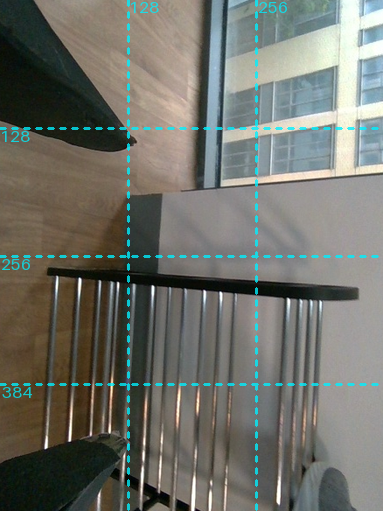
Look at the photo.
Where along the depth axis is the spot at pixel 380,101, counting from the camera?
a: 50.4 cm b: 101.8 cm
b: 101.8 cm
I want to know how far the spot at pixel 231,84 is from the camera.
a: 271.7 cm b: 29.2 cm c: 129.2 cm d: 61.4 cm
c: 129.2 cm
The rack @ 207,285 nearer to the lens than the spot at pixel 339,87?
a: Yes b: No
a: Yes
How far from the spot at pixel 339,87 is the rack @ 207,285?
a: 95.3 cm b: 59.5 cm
a: 95.3 cm
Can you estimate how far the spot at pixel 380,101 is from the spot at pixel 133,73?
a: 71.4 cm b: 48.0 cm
a: 71.4 cm
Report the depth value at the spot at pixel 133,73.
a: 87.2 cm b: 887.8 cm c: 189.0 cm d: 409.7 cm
a: 87.2 cm
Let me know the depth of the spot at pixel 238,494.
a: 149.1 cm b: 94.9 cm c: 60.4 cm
c: 60.4 cm
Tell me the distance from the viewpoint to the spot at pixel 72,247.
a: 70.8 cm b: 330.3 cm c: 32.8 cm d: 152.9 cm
a: 70.8 cm
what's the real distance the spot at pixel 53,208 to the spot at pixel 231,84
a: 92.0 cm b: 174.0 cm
a: 92.0 cm
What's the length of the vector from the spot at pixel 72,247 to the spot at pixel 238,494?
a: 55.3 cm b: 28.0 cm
a: 55.3 cm
